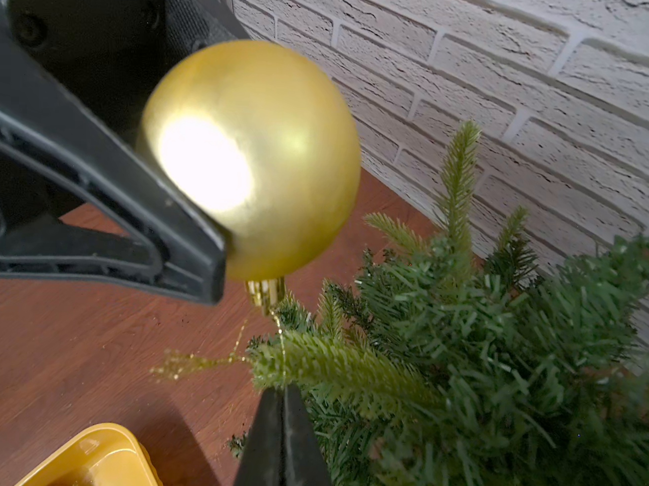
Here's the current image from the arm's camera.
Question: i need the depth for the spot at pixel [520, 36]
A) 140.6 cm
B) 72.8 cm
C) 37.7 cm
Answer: C)

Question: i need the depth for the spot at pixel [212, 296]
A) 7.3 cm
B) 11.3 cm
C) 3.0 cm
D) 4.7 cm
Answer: A)

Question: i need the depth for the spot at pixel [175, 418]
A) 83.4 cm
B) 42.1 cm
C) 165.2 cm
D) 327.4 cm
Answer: B)

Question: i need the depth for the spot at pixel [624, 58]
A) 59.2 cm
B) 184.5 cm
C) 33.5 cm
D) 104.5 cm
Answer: C)

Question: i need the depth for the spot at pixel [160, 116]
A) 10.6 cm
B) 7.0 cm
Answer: B)

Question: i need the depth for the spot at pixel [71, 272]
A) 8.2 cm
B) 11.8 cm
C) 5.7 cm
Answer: A)

